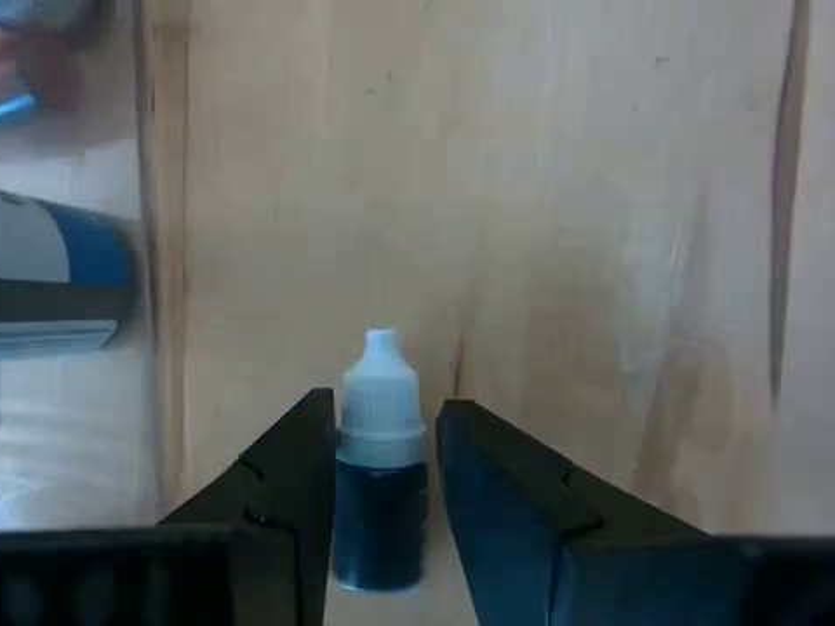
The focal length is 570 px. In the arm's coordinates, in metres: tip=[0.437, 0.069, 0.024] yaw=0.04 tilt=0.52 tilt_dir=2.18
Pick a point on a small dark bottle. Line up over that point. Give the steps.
Small dark bottle: pixel (376, 470)
Where the gripper would land: (392, 416)
Gap right in the picture ≈ 0.000 m
Gap up in the picture ≈ -0.009 m
Picture right, in the arm's axes = (cos(yaw), sin(yaw)) = (cos(0.04), sin(0.04)) = (0.999, 0.040)
Picture up, in the arm's axes = (-sin(yaw), cos(yaw)) = (-0.040, 0.999)
Move = gap right × picture right + gap up × picture up = 0.000 × (0.999, 0.040) + (-0.009) × (-0.040, 0.999) = (0.000, -0.009) m
Goal = tip + move = (0.437, 0.069) + (0.000, -0.009) = (0.437, 0.060) m
Distance to move = √(0.000² + (-0.009)²) = 0.009 m
Already lined up (within 0.02 m)? 0.009 < 0.02, so yes
